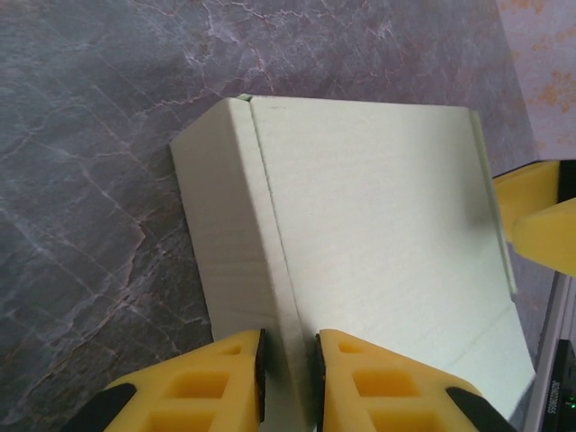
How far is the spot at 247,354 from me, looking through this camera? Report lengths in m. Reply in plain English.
Along the camera's viewing axis, the spot at 247,354 is 0.076 metres out.
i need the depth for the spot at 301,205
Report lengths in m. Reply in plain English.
In camera coordinates, the spot at 301,205 has a depth of 0.096 metres.
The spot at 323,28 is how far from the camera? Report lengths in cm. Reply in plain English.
The depth of the spot at 323,28 is 18.7 centimetres.
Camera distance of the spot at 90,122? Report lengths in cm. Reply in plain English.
Measured from the camera, the spot at 90,122 is 10.1 centimetres away.
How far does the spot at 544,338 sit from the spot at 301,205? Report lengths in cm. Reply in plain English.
distance from the spot at 301,205 to the spot at 544,338 is roughly 44.7 centimetres
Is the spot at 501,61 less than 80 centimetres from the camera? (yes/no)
Yes.
